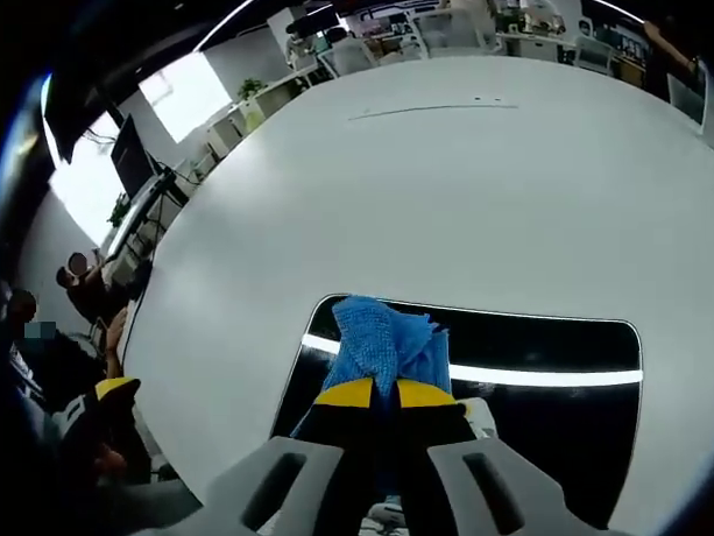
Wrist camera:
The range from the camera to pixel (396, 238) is 0.194 m.
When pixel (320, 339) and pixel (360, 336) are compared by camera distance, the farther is pixel (320, 339).
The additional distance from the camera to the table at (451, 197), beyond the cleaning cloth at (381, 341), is 0.089 m.
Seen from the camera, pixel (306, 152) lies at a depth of 0.375 m.
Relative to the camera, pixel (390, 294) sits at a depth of 0.167 m.
